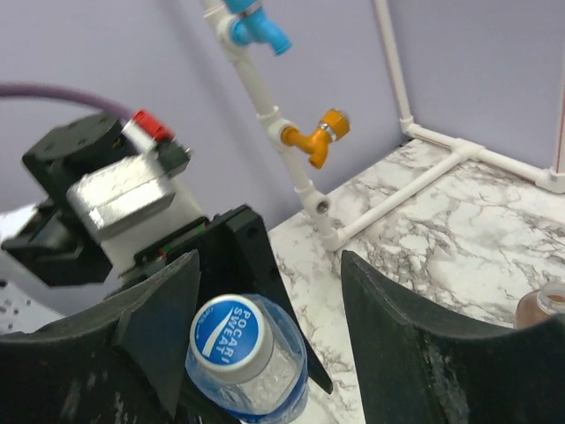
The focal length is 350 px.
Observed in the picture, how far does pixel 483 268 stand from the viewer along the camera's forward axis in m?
0.557

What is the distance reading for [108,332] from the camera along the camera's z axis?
7.3 centimetres

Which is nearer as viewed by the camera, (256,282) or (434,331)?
(434,331)

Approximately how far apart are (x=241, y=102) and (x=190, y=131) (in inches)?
4.67

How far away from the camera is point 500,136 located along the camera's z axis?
66.9 cm

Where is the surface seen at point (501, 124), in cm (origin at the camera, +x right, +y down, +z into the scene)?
(41.3, -17.0, 65.2)

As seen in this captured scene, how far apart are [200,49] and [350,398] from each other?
63.1 centimetres

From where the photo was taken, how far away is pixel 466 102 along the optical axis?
2.283 feet

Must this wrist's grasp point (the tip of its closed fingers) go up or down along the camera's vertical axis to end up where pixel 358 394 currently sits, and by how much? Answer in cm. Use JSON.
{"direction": "down", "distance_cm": 24.0}

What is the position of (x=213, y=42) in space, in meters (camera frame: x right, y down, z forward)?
(-0.132, -0.314, 0.629)

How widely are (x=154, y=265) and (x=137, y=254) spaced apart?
0.57 inches

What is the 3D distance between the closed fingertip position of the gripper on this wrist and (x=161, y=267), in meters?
0.081

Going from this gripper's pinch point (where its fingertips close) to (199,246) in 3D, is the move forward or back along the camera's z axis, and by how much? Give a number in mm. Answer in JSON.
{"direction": "forward", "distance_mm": 58}

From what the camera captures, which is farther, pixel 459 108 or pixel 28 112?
pixel 459 108

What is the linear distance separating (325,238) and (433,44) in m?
0.445

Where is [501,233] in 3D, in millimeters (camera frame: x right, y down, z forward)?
(372, 33, 589)

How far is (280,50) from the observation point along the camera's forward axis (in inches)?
13.79

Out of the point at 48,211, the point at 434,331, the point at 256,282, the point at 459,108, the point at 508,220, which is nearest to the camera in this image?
the point at 434,331

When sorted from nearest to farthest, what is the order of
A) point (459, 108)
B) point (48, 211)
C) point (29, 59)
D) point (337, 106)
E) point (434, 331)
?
point (434, 331), point (48, 211), point (29, 59), point (459, 108), point (337, 106)

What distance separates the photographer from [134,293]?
3.88 inches

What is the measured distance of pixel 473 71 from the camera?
640 millimetres

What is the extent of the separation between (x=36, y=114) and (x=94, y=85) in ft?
0.342

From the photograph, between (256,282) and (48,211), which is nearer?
(256,282)

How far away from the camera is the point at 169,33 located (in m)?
0.594

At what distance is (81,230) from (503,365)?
0.291 meters

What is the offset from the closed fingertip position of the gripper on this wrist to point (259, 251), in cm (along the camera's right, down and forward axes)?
(-1.0, 0.3, 6.5)

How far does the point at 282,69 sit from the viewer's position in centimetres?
70.4
